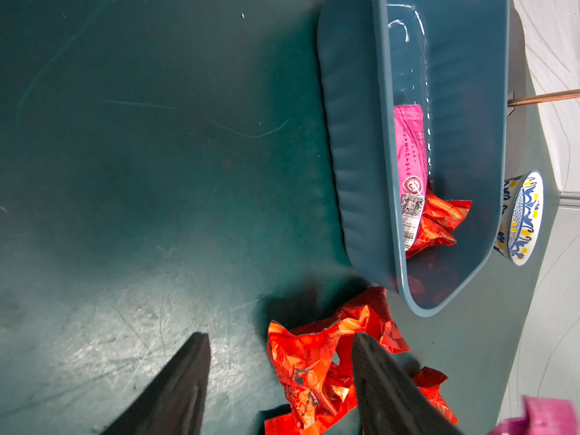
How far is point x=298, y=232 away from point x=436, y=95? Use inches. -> 7.8 inches
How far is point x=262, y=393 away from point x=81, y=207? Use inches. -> 6.7 inches
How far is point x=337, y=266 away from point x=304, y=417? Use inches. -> 4.1 inches
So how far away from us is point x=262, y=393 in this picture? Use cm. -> 18.9 centimetres
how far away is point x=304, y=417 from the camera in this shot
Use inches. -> 6.5 inches
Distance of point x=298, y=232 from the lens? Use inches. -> 7.4 inches
